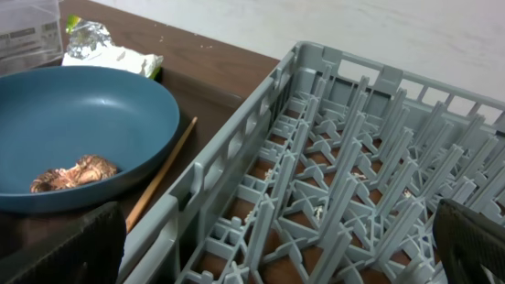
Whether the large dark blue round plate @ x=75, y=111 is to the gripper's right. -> nope
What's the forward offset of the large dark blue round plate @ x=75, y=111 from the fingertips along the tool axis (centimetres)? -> Around 24.8 cm to go.
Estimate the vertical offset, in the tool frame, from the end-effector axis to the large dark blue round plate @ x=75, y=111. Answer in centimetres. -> Shift 6.7 cm down.
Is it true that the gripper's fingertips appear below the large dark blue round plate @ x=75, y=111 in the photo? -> Yep.
